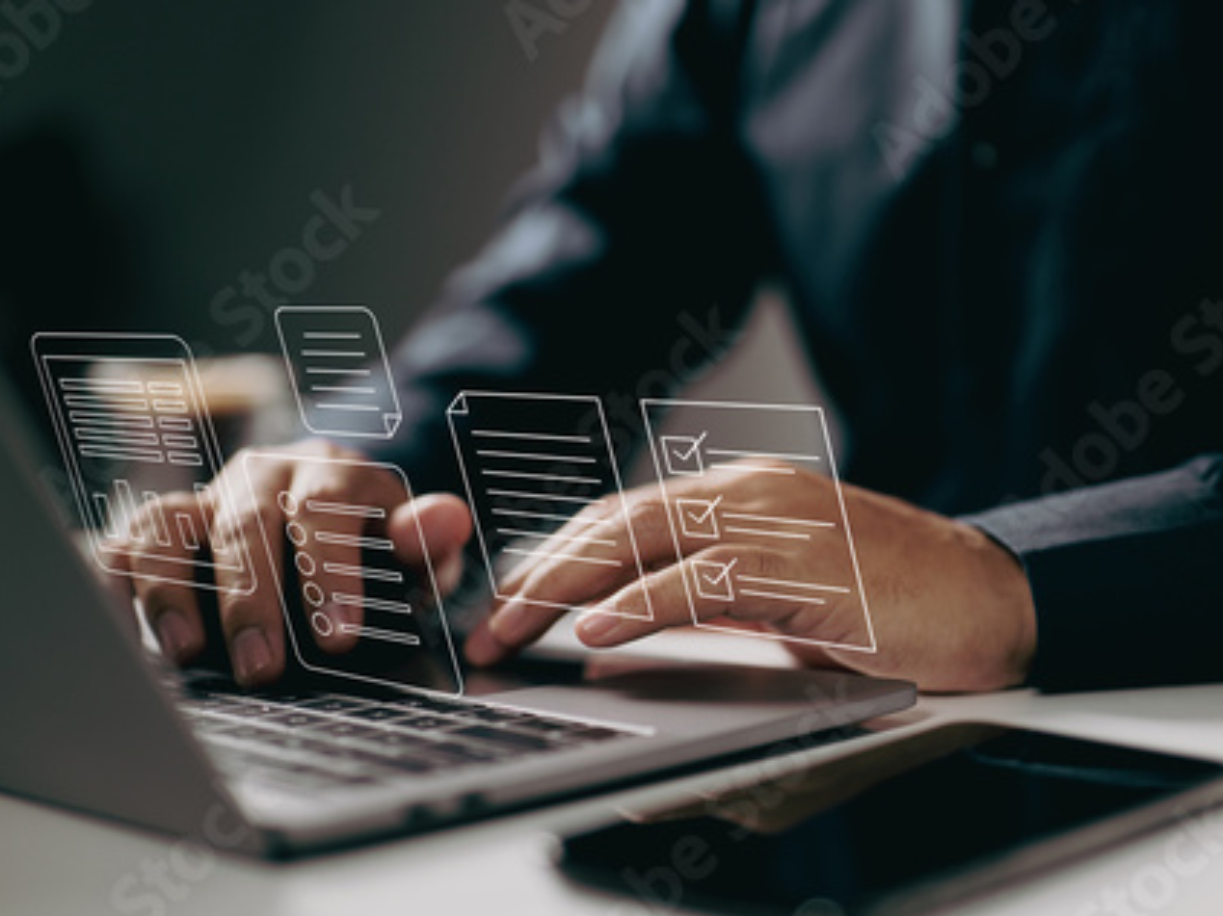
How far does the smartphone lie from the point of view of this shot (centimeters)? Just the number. 45.8
